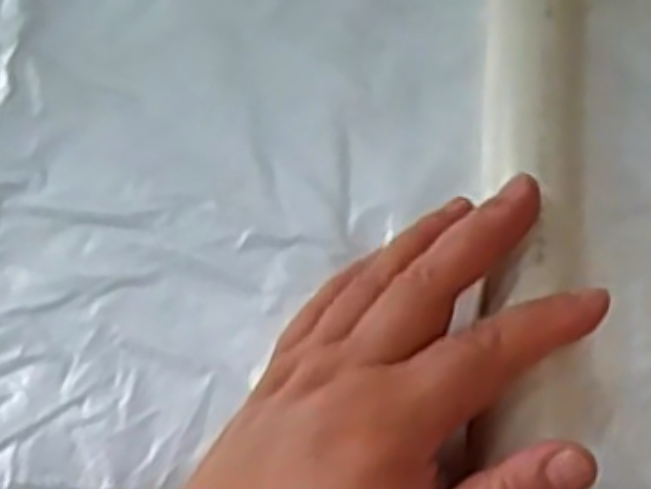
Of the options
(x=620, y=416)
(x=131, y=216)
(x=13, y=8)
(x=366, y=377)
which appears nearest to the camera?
(x=366, y=377)

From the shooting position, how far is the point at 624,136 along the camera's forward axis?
437mm

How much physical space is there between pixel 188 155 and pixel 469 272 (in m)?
0.140

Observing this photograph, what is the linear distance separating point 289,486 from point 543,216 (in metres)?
0.130

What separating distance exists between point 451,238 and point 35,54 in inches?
8.35

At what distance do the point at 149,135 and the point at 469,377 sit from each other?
18.2 cm

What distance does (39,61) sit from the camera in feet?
1.590

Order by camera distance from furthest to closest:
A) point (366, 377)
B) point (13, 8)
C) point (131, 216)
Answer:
point (13, 8) > point (131, 216) > point (366, 377)

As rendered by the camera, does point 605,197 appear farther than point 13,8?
No

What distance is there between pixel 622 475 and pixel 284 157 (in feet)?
0.595

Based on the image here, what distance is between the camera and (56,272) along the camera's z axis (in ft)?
1.457

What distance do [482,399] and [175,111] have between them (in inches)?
7.45

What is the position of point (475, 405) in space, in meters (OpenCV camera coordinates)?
(0.048, 0.051, 0.352)

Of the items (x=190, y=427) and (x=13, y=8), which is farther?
(x=13, y=8)

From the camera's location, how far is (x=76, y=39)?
48.6 centimetres

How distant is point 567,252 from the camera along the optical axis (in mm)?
389

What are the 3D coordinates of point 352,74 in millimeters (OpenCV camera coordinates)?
(12, -71, 470)

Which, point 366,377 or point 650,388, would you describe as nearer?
point 366,377

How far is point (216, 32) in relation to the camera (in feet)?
1.587

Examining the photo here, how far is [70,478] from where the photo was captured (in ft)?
1.350

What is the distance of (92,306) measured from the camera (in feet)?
1.434

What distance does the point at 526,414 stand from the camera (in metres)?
0.364

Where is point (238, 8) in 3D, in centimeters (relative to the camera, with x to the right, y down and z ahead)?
(-3.7, -10.2, 48.9)
